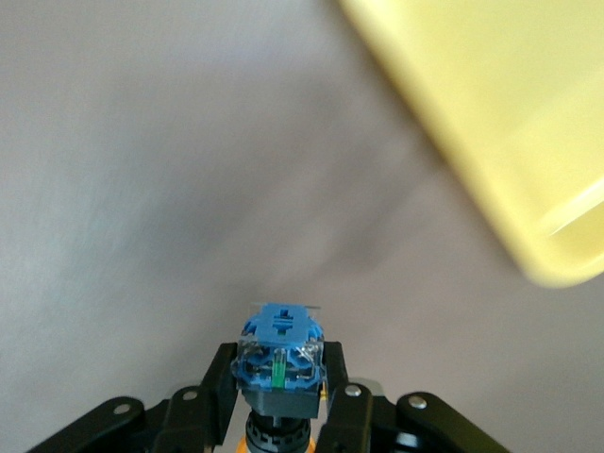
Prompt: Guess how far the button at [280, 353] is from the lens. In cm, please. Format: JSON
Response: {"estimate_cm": 13.2}

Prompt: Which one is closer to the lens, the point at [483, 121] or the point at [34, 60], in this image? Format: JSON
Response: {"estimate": "point at [34, 60]"}

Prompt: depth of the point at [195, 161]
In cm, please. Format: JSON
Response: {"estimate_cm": 21.5}

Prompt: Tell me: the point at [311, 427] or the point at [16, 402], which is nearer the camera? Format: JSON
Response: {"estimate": "point at [311, 427]"}

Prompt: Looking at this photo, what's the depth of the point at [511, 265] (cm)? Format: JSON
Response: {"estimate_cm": 26.4}

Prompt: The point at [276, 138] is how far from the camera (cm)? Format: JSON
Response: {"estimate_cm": 21.2}

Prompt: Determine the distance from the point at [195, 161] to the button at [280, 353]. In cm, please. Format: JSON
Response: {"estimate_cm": 13.0}

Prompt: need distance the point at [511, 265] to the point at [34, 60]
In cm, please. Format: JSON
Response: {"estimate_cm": 32.0}

